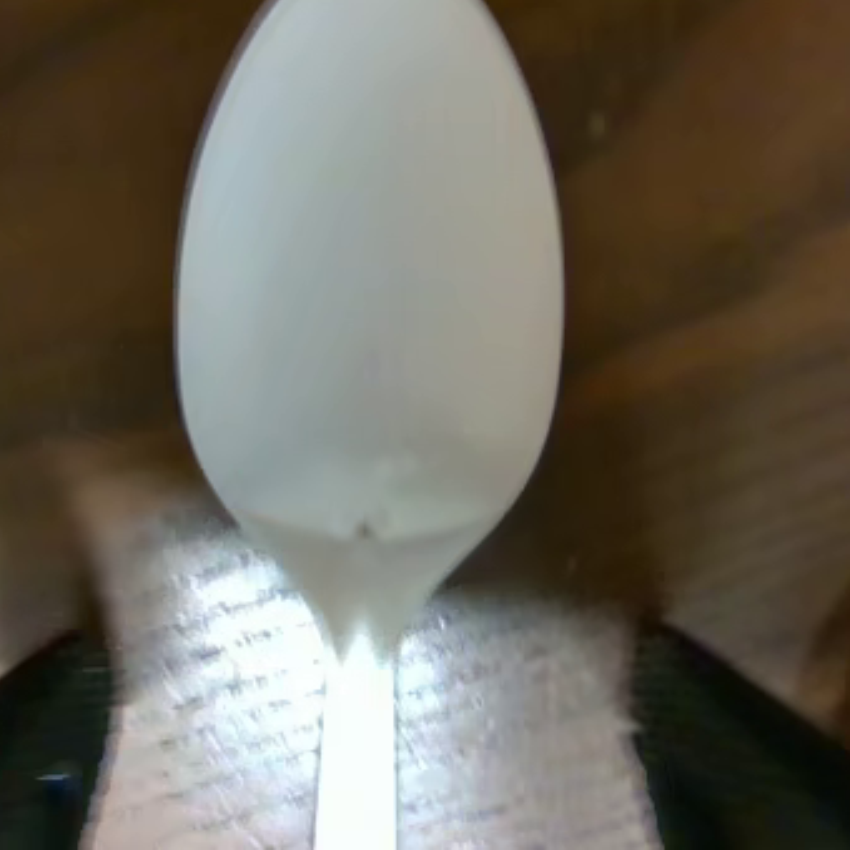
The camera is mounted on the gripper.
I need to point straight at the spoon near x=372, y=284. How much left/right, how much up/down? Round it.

0 centimeters to the right, 5 centimeters up

